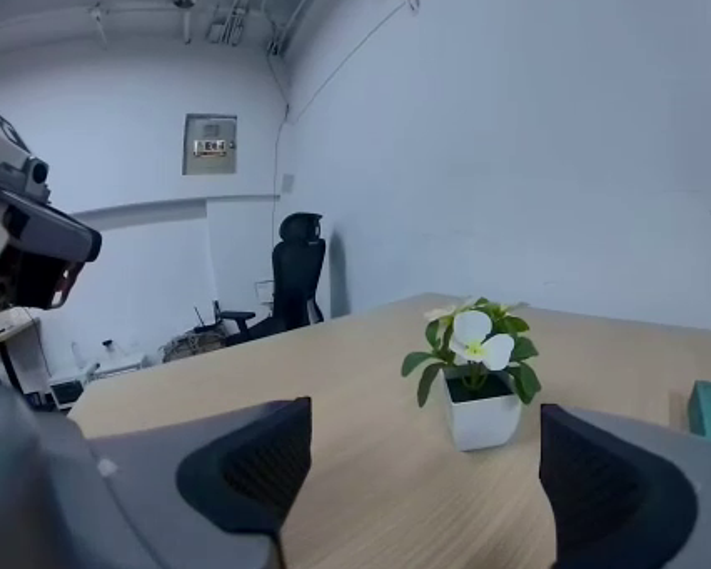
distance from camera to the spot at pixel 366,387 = 349 millimetres
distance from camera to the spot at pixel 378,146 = 1112 millimetres
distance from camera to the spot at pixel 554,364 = 294 millimetres
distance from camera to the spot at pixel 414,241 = 1001 millimetres
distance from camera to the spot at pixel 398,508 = 160 millimetres
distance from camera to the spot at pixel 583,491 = 38 millimetres
